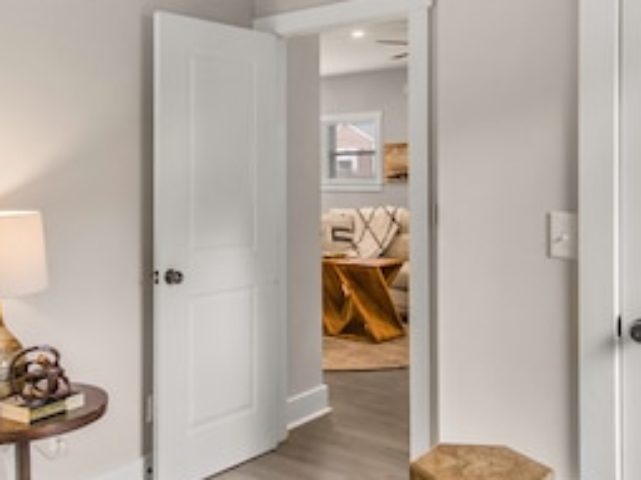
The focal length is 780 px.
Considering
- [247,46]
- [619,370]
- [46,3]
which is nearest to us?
[619,370]

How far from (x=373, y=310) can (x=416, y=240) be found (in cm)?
321

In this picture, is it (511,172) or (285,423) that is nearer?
(511,172)

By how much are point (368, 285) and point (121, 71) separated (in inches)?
145

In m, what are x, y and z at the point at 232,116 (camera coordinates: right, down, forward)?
(-0.41, -0.56, 3.54)

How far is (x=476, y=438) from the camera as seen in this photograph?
8.21ft

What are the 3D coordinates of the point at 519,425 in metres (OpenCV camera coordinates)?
(0.56, 0.54, 2.39)

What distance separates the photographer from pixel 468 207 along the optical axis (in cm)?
244

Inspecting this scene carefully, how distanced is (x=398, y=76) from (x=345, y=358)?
3.85m

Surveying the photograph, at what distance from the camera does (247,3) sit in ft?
12.4

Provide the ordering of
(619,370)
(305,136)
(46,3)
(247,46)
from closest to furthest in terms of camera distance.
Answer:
(619,370) → (46,3) → (247,46) → (305,136)

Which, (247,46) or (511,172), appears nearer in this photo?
(511,172)

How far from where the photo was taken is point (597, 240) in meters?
2.16

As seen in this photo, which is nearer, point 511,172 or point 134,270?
point 511,172

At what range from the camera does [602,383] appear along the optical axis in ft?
7.19

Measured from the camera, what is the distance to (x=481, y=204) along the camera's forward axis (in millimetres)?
2416

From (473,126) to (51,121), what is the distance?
1.57 metres

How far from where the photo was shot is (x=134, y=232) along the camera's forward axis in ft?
10.7

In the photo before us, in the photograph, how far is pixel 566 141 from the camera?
7.38ft

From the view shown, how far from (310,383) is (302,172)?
1.19 m

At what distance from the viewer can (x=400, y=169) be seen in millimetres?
8391

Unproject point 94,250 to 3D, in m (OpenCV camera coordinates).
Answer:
(-0.93, 0.04, 3.09)

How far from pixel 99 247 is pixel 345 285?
358 cm
